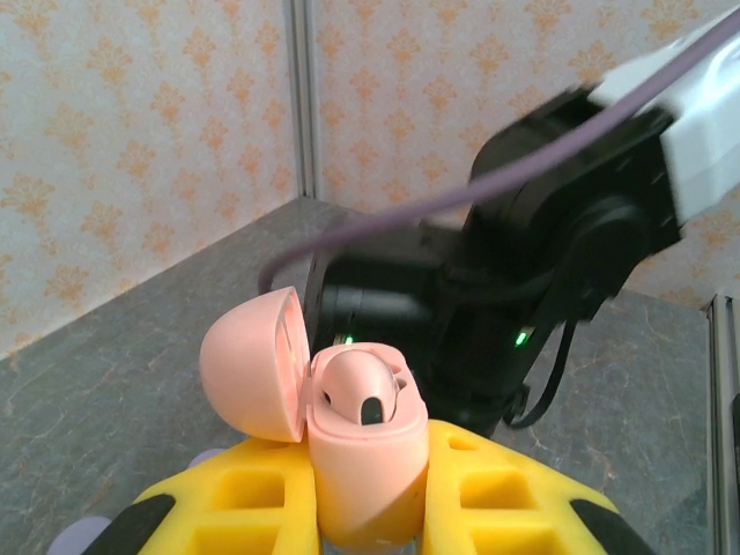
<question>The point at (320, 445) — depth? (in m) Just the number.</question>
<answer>0.069</answer>
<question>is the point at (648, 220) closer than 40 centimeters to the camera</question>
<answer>Yes.</answer>
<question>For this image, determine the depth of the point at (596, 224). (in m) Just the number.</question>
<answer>0.164</answer>
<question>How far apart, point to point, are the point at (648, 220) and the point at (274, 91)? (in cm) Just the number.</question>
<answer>76.1</answer>
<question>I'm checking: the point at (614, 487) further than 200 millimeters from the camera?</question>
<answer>Yes.</answer>
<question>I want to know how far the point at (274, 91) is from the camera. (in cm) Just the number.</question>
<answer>81.0</answer>
